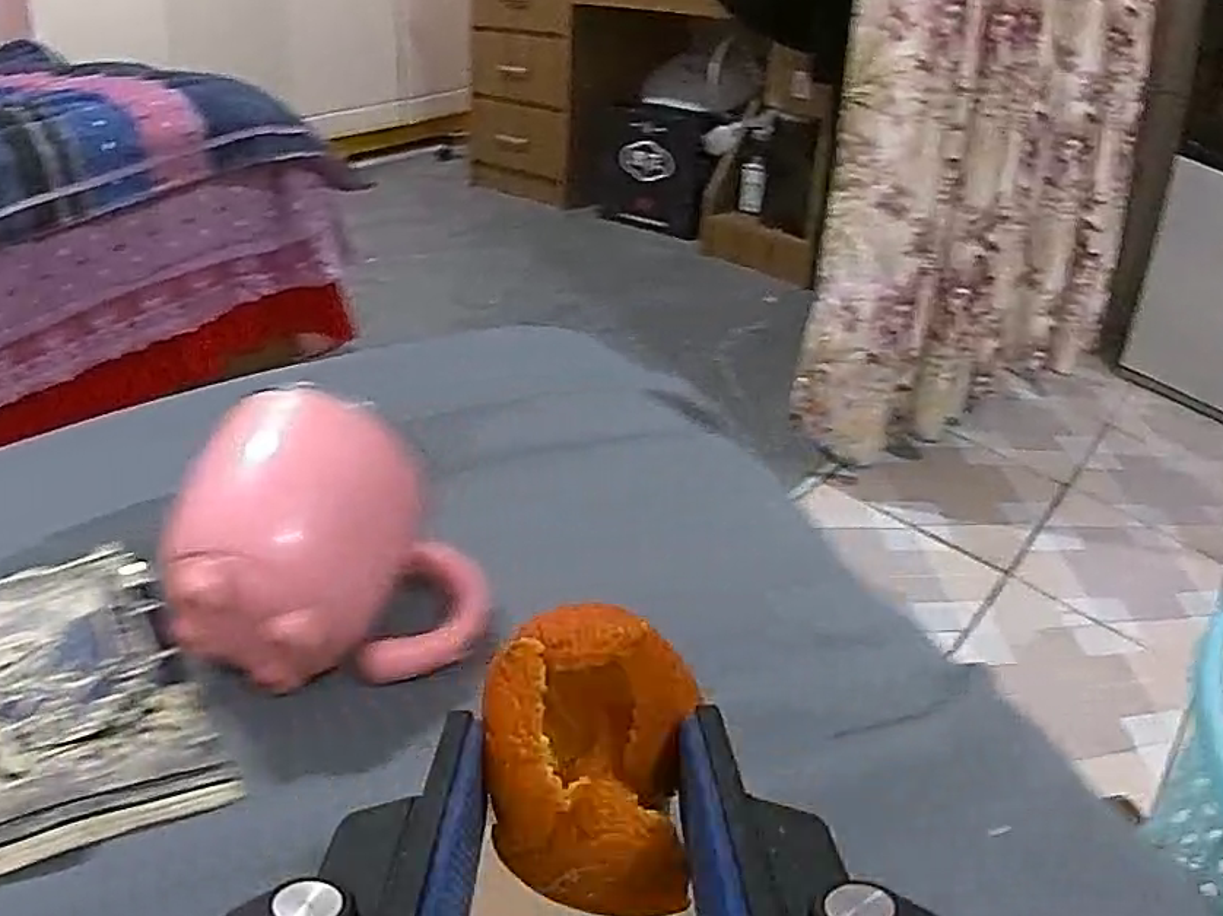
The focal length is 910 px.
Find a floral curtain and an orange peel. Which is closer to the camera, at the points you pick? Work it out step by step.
Floral curtain: at (990, 143), depth ≈ 102.6 cm
Orange peel: at (591, 756), depth ≈ 11.1 cm
Comparison: 11.1 < 102.6
Answer: orange peel
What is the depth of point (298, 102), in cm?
246.7
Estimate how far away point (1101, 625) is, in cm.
102.2
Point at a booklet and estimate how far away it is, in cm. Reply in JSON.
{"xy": [53, 728], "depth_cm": 22.9}
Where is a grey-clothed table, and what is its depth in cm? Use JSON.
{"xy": [69, 915], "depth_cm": 19.7}
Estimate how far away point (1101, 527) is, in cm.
119.5
